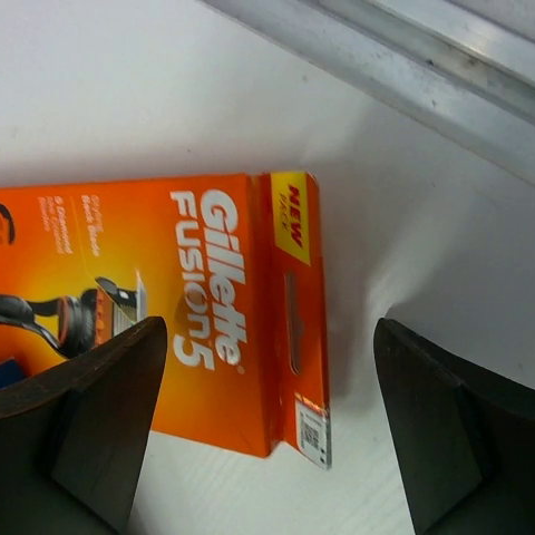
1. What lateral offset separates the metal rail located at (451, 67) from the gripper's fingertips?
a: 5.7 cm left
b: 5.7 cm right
b
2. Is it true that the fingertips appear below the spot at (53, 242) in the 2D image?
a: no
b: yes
b
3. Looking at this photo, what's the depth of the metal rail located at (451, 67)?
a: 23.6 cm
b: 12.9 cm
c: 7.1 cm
b
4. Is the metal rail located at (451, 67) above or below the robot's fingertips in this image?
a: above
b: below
a
